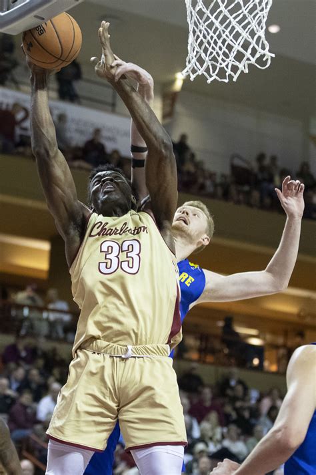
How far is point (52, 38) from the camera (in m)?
3.525
